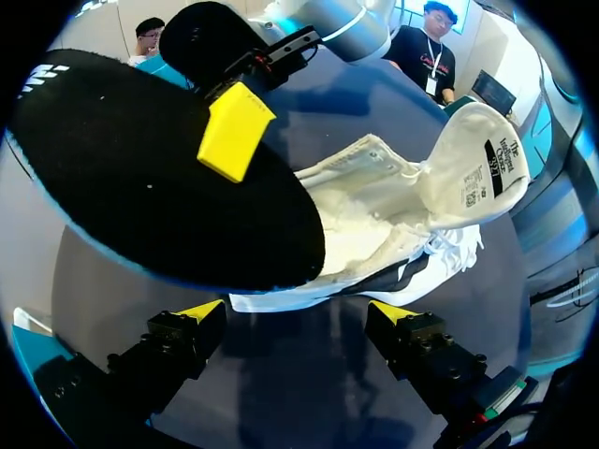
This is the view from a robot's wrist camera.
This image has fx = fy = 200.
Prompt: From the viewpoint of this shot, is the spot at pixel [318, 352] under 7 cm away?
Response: nope

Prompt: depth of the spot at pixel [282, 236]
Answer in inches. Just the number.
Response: 3.3

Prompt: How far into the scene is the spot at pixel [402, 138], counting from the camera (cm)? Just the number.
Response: 29.1

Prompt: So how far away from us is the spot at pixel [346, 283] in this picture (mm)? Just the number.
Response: 99

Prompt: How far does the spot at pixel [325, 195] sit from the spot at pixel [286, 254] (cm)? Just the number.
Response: 7.9

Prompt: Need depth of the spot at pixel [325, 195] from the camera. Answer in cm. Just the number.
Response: 14.6

